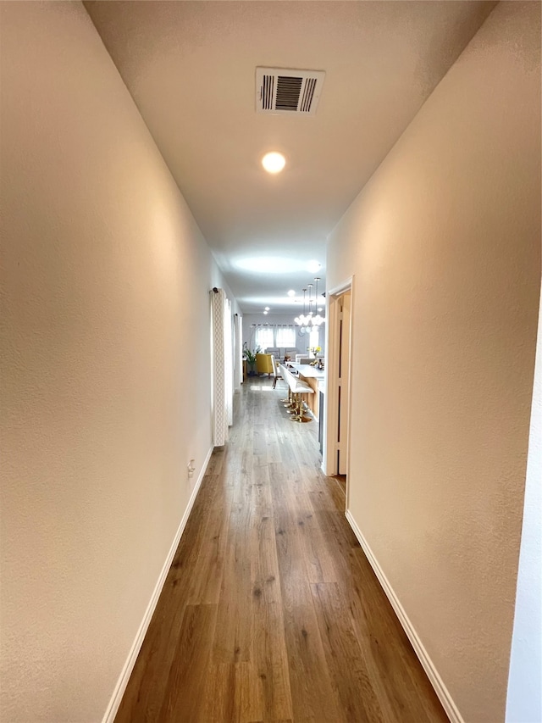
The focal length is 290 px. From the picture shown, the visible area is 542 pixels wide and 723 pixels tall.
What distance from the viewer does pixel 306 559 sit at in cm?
201

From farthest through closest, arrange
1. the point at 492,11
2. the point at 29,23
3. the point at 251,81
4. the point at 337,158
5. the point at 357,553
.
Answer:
1. the point at 357,553
2. the point at 337,158
3. the point at 251,81
4. the point at 492,11
5. the point at 29,23

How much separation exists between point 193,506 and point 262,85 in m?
2.91

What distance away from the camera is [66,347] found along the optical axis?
86 centimetres

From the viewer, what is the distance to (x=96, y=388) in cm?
103

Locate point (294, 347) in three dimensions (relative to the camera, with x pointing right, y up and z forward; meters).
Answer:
(1.10, 0.68, 13.81)

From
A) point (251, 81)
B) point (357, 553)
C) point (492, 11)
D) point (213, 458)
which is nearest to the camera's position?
point (492, 11)

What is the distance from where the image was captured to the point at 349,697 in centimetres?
123

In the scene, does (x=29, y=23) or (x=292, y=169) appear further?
(x=292, y=169)

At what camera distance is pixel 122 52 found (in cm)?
108

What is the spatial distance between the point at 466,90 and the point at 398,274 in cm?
73

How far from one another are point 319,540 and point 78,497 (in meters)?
1.85

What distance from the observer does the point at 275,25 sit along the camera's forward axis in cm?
99

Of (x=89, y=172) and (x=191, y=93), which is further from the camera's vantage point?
(x=191, y=93)

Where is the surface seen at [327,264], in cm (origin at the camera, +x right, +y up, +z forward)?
(60, 103, 313)

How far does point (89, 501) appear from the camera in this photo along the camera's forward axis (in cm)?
98

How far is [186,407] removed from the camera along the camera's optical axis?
7.98 feet

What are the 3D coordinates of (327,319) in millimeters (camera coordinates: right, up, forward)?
(597, 449, 3104)

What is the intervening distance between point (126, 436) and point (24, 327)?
2.30ft

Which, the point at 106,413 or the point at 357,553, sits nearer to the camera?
the point at 106,413

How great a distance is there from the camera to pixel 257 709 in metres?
1.19

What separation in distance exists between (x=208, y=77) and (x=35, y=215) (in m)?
0.97

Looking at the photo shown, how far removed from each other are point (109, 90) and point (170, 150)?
0.60 meters
